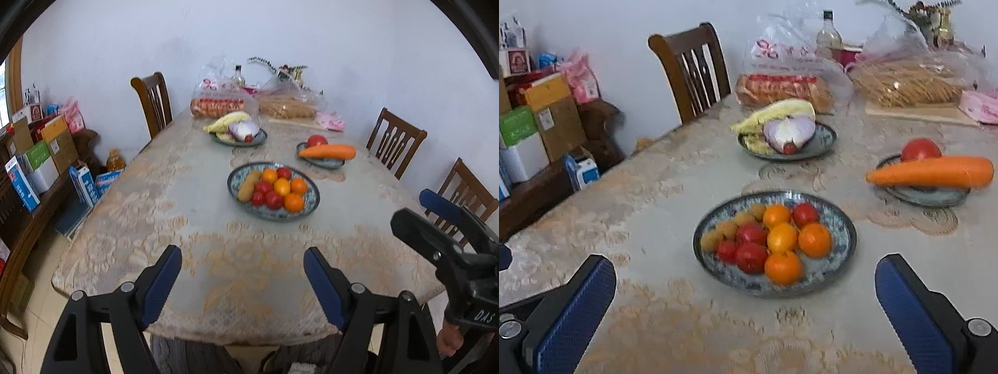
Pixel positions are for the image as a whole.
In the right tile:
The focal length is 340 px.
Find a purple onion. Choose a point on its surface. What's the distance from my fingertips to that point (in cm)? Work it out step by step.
Where the fingertips would meet: pixel (749, 255), depth ~ 12.9 cm
Purple onion: pixel (791, 132), depth ~ 54.1 cm
Forward = object depth - fingertip depth = 54.1 - 12.9 = 41.2 cm
Right of the fingertips ~ 6.9 cm
Down from the fingertips ~ -8.5 cm
Distance = sqrt(forward**2 + right**2 + down**2) = sqrt(41.2**2 + 6.9**2 + (-8.5)**2) = 42.6 cm
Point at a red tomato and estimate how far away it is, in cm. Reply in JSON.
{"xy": [921, 149], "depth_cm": 43.9}
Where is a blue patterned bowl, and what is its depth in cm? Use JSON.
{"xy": [835, 261], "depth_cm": 32.2}
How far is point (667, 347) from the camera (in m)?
0.25
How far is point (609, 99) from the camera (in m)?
1.82
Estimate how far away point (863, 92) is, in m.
0.79
